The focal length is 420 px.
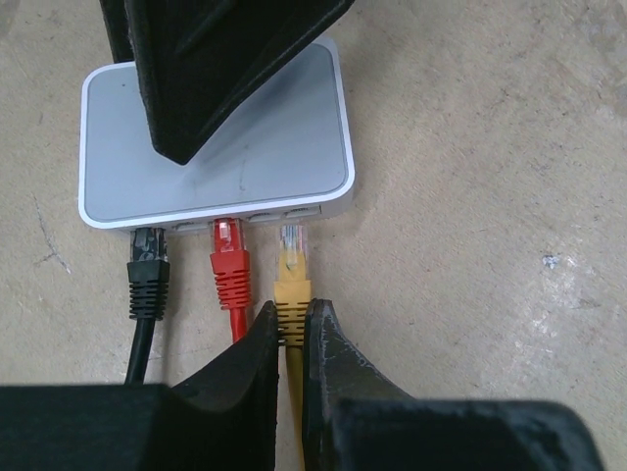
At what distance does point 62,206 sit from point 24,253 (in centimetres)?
2.4

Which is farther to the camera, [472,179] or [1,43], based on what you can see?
[1,43]

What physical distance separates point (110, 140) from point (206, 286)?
0.067 metres

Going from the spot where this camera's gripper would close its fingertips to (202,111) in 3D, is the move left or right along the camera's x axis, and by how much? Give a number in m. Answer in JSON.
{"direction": "left", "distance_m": 0.031}

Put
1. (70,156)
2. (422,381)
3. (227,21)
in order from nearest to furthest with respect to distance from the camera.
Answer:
(227,21), (422,381), (70,156)

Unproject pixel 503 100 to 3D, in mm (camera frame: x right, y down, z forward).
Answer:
(82, -59, 180)

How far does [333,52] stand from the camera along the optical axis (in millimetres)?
165

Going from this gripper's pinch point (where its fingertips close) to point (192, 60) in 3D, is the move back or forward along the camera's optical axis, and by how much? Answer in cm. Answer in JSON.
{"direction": "back", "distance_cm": 2.4}

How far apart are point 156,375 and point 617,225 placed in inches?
7.52

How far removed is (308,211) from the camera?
0.160 m

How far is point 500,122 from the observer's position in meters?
0.178

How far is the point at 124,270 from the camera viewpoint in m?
0.173

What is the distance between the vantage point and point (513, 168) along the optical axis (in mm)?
173

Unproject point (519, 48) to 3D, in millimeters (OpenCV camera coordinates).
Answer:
(93, -84, 186)

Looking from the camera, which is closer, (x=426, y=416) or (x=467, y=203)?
(x=426, y=416)

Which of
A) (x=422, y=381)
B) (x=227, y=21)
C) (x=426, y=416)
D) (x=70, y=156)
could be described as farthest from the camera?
(x=70, y=156)

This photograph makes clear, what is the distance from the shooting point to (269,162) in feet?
0.510

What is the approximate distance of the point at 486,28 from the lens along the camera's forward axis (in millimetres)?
190

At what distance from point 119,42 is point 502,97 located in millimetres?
163

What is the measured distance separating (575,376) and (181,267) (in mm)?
157

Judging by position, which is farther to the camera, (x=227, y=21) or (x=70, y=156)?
(x=70, y=156)

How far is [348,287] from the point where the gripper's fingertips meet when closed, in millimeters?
25

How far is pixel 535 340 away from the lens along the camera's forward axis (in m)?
0.156

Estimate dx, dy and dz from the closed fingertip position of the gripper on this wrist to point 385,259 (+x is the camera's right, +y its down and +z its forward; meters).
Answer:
(0.033, -0.016, 0.019)

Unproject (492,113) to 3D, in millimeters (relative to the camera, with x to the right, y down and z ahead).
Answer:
(77, -53, 179)

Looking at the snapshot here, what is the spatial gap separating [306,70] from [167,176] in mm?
67

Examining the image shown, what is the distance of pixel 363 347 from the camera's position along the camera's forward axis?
0.522ft
